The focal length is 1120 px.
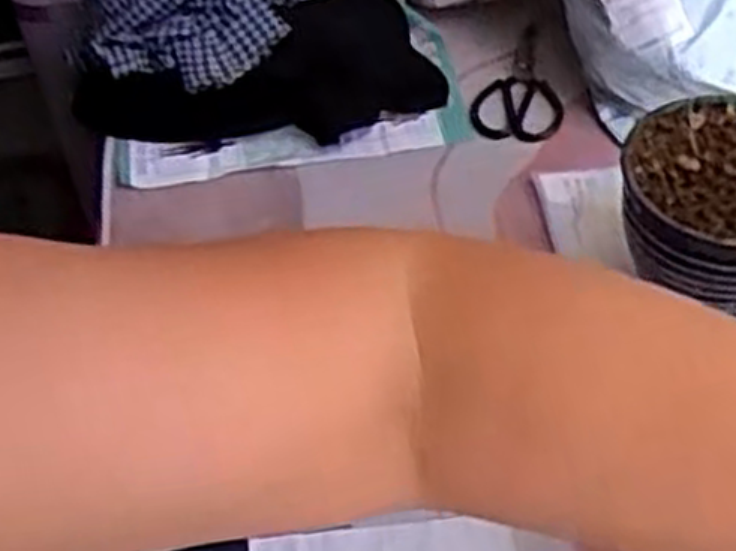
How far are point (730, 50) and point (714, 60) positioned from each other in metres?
0.025

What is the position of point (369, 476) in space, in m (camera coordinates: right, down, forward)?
(0.001, 0.056, 0.317)

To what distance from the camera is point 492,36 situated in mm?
1307

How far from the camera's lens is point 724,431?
285 mm

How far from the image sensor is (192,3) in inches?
49.09

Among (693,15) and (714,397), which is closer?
(714,397)

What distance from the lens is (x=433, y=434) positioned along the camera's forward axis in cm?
31.1

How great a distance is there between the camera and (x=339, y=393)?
304mm

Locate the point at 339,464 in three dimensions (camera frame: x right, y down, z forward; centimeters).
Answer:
(-0.8, 5.2, 31.0)

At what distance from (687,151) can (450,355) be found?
0.704 m

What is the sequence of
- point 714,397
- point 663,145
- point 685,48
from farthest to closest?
point 685,48 → point 663,145 → point 714,397

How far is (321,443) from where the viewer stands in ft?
1.000

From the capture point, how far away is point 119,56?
1.238 meters

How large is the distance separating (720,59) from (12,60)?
1.498 m

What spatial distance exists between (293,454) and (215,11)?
1016 millimetres

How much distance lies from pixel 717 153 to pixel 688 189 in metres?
0.051

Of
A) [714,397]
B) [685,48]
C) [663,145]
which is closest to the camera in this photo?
[714,397]

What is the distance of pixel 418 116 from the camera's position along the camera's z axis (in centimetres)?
121.6

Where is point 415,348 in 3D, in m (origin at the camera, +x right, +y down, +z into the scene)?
(0.013, 0.020, 0.308)

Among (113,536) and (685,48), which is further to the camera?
(685,48)

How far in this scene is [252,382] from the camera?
0.292 meters
